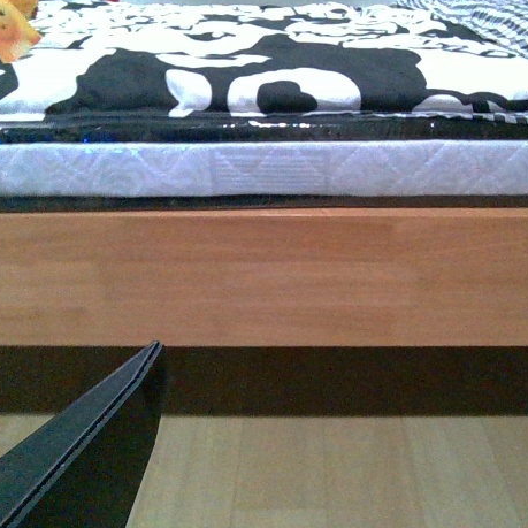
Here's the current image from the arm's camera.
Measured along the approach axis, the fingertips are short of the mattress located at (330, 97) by 0.38 meters.
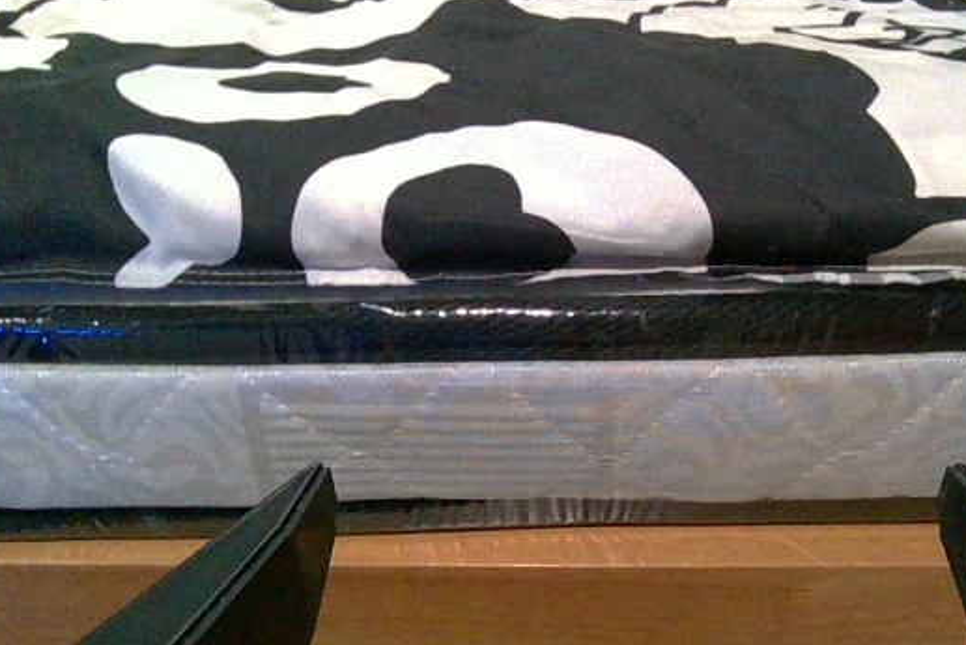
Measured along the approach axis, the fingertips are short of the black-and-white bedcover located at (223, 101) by 0.18 meters.
